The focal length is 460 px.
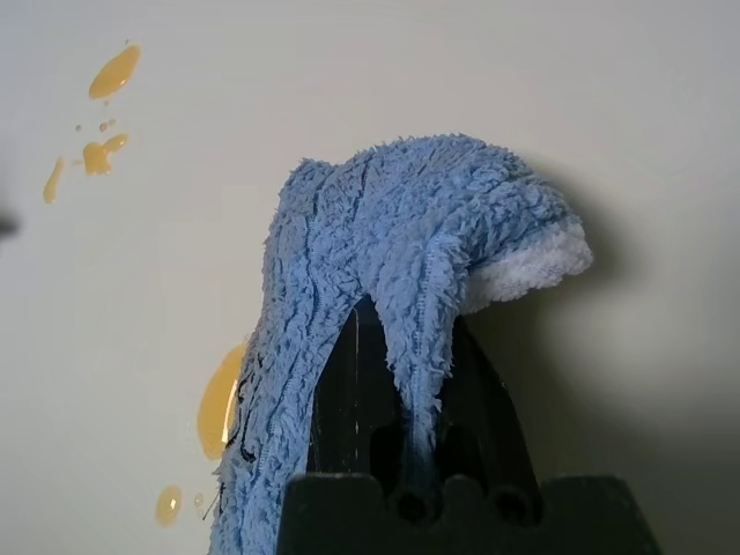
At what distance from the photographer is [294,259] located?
12.6 centimetres

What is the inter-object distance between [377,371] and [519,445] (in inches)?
1.11

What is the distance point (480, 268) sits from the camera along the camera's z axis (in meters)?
0.103

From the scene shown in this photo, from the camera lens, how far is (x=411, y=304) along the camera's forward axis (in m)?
0.091

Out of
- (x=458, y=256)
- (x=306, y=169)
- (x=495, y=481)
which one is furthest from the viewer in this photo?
(x=306, y=169)

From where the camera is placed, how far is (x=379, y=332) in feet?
0.322

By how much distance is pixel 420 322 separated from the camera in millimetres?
88

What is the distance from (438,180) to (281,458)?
0.249ft

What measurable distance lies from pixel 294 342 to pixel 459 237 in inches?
2.02

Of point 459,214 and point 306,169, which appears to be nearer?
point 459,214

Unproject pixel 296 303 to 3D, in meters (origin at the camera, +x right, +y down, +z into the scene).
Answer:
(-0.018, 0.007, 0.122)

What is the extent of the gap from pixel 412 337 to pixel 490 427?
2.2 cm

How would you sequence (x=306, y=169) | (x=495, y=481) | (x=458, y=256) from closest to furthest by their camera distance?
1. (x=495, y=481)
2. (x=458, y=256)
3. (x=306, y=169)

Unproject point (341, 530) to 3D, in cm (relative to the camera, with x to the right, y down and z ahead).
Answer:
(-0.3, 3.2, 5.7)

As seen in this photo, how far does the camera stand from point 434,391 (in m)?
0.081

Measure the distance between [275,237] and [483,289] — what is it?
2.43 inches

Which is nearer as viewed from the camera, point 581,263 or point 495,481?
point 495,481

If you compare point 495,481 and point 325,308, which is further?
point 325,308

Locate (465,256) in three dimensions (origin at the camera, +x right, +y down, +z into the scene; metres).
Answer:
(0.021, -0.004, 0.094)

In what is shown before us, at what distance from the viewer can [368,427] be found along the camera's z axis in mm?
77

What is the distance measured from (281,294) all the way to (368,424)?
58 millimetres

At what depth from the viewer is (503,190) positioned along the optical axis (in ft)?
0.324

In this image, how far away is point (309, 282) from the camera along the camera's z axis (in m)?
0.122
